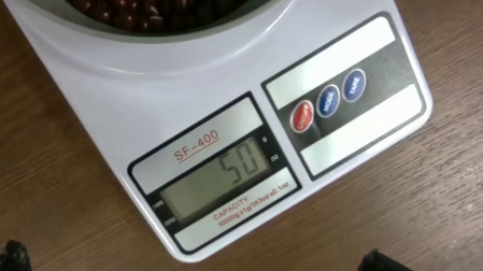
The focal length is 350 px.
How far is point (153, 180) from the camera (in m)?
0.165
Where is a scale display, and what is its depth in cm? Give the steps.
Location: (237, 167)
Edge pixels: (171, 208), (262, 152)
Size in pixels = √((262 − 171)² + (208 − 152)²) = 107 px
Actual size ≈ 5.1 cm
Depth = focal length × actual size / size in pixels = 350 × 5.1 / 107 = 16.7 cm
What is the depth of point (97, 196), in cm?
18.6
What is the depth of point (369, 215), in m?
0.194
